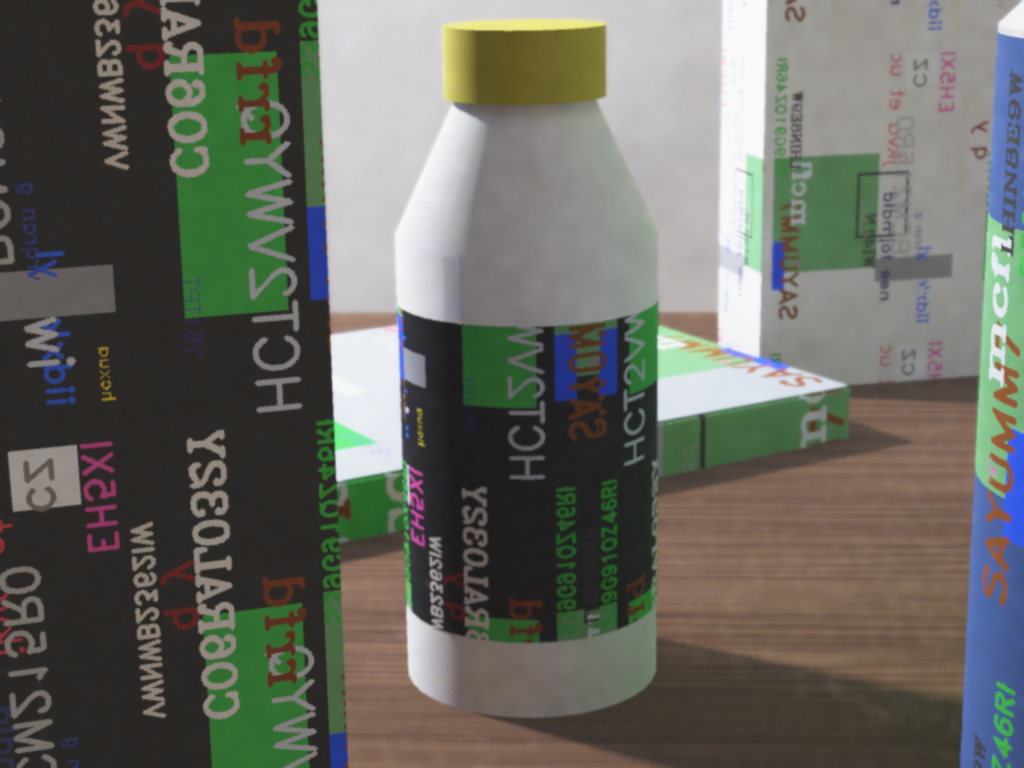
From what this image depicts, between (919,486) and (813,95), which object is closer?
(919,486)

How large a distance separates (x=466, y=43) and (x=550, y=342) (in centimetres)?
5.5

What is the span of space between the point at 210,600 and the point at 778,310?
0.383 metres

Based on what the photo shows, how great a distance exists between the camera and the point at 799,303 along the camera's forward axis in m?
0.565

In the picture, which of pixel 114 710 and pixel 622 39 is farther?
pixel 622 39

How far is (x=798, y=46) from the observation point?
54.5 cm

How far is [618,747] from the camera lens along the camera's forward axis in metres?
0.335

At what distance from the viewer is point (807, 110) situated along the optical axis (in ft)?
1.806

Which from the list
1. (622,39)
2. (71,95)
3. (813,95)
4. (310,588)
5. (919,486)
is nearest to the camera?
(71,95)

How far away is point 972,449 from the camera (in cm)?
51.0

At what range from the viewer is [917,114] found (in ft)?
1.832

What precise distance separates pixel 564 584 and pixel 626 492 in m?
0.021

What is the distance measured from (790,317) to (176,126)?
39.5 centimetres

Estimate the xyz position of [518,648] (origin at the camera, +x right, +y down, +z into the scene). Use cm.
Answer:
(0.1, 4.9, 34.4)

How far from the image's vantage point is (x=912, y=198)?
1.853ft

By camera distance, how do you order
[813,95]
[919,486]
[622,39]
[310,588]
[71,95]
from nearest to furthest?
[71,95]
[310,588]
[919,486]
[813,95]
[622,39]

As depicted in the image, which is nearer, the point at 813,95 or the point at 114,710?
the point at 114,710

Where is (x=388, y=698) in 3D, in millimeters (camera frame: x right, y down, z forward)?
(-24, 60, 356)

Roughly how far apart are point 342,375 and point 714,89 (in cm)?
31.6

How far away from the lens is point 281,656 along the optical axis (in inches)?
8.11

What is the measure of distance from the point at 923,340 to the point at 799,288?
45mm

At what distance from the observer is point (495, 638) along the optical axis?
344mm

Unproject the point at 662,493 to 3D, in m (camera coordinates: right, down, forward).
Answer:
(0.039, 0.028, 0.476)
